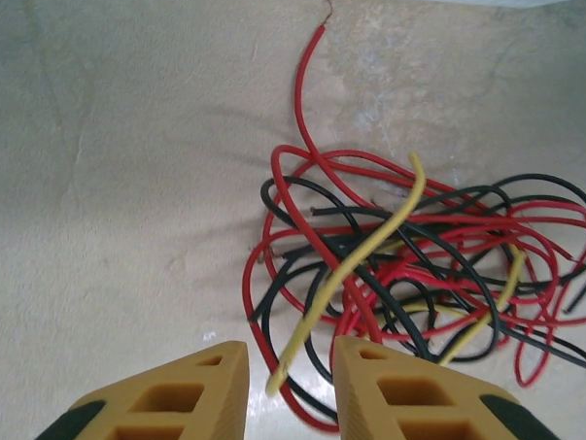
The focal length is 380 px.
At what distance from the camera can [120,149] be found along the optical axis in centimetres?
15.2

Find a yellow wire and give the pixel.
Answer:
(280, 374)

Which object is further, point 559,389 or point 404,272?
point 559,389

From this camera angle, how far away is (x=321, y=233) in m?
0.178

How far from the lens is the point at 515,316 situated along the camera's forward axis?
8.75 inches

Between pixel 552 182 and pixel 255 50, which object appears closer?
pixel 255 50

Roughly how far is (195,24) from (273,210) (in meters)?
0.086

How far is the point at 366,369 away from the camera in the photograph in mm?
74

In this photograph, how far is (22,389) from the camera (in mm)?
145

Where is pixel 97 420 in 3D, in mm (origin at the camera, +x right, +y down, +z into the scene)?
(-31, 32, 59)

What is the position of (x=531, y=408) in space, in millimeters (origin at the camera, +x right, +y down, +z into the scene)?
(149, 118, 239)

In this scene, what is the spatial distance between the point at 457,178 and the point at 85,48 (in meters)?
0.190

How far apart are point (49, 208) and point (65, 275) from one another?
0.027 m

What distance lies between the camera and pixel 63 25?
143mm

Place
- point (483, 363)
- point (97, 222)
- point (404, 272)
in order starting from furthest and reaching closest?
1. point (483, 363)
2. point (404, 272)
3. point (97, 222)

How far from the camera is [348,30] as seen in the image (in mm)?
183

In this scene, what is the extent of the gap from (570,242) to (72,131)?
286 mm

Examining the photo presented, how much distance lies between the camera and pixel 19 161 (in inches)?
5.53
